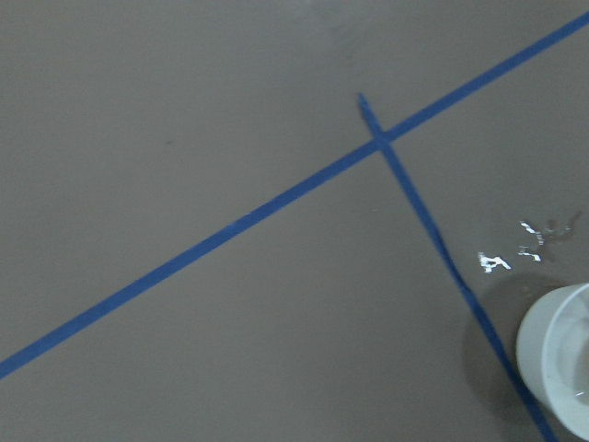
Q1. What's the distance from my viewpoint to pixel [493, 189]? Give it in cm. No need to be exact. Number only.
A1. 36

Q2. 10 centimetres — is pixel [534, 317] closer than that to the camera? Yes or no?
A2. No

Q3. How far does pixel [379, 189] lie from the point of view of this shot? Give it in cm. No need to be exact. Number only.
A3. 34

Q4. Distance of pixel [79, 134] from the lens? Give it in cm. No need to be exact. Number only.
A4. 30

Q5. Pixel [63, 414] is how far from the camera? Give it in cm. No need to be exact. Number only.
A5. 29

